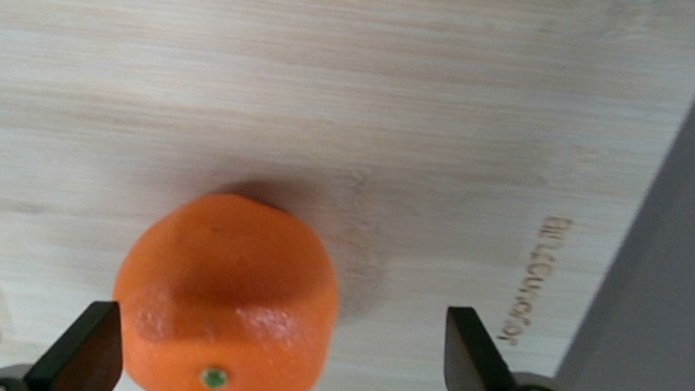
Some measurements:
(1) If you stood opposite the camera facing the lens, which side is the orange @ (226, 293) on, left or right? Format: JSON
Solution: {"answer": "right"}
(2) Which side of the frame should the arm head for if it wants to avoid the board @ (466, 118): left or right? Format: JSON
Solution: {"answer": "left"}
